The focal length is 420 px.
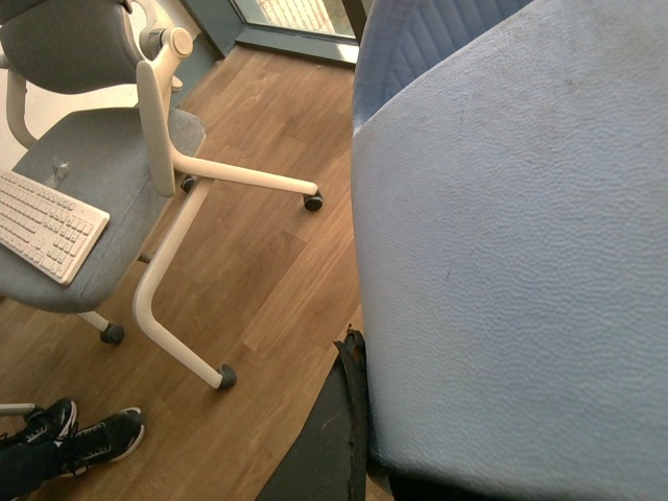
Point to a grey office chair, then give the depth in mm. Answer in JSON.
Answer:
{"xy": [95, 176], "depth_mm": 717}

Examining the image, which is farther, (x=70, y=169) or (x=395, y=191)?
(x=70, y=169)

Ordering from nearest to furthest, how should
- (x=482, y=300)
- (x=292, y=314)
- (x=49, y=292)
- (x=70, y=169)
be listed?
(x=482, y=300) → (x=49, y=292) → (x=70, y=169) → (x=292, y=314)

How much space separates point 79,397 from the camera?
105.7cm

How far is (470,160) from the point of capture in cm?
6.4

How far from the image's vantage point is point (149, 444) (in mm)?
919

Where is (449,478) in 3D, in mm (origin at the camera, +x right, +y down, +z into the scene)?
(17, 33, 62)

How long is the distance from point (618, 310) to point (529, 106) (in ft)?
0.104

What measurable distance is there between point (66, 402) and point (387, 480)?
117.3 cm

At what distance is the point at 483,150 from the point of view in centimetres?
6.3

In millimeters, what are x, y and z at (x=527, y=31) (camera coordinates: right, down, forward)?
(30, -34, 63)

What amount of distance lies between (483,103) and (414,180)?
0.016 m

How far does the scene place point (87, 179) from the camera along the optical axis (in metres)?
0.723

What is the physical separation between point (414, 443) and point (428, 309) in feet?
0.071

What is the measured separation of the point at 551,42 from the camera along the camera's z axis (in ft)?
0.200

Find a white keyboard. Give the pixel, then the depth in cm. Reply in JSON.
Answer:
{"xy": [43, 225], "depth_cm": 68.8}

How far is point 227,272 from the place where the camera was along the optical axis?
3.532 ft

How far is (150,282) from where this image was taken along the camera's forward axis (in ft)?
2.277

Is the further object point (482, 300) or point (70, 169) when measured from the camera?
point (70, 169)

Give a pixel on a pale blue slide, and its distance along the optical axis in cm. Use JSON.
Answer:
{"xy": [502, 241], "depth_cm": 6.0}
